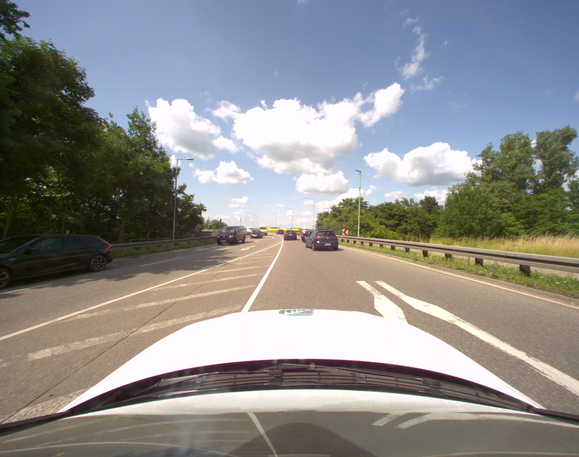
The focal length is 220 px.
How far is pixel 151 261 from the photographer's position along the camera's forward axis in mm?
11016

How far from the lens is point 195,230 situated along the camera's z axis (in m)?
31.7

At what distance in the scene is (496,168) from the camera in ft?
171

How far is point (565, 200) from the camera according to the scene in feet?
105

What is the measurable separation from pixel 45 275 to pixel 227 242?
51.0 ft

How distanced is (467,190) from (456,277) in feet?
148

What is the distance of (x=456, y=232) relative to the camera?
133 ft

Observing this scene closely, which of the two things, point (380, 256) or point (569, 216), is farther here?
point (569, 216)

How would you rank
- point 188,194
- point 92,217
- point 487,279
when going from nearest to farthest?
point 487,279
point 92,217
point 188,194

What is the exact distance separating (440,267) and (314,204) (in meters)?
43.2

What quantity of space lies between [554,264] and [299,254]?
9.93 meters

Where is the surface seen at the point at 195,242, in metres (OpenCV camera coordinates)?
(-9.68, 1.44, 21.35)

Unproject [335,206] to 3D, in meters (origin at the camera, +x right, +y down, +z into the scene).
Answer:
(9.25, -4.45, 47.77)

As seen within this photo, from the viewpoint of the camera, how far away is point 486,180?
171 feet

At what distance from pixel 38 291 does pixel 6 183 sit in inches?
287

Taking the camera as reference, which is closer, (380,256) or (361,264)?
(361,264)

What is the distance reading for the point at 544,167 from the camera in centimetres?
4103

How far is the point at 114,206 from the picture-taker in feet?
64.7

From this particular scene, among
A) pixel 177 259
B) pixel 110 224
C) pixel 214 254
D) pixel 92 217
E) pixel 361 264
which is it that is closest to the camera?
pixel 361 264

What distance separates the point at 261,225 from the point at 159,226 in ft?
100

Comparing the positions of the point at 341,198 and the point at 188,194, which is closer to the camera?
the point at 188,194

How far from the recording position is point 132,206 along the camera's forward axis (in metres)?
16.7

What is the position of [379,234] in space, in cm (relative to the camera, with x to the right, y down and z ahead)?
(1341, 117, 3392)
